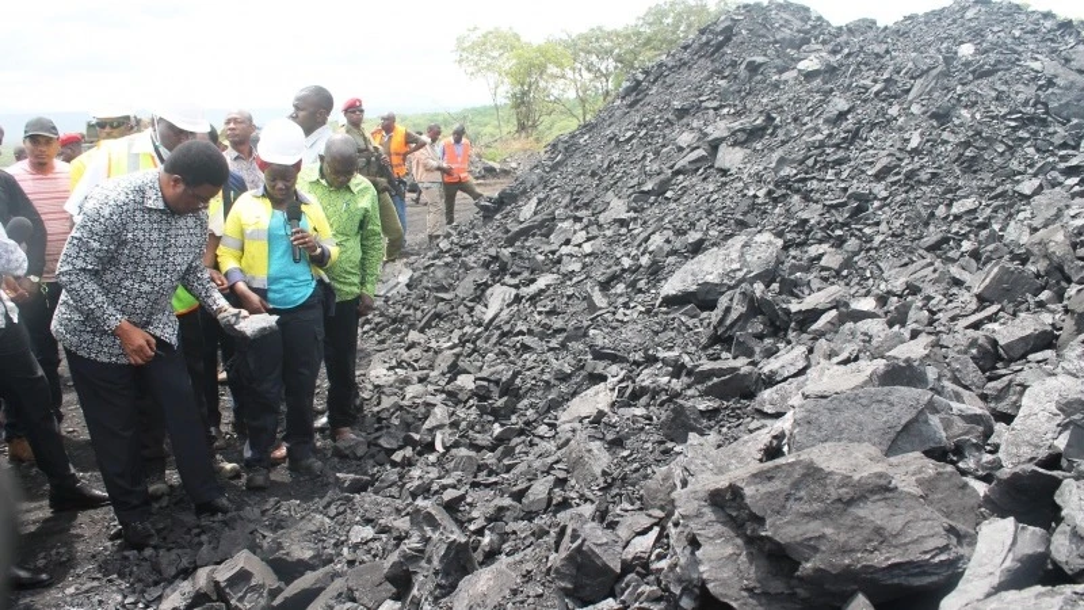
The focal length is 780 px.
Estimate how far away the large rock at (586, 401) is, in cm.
484.8
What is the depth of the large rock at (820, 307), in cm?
516.4
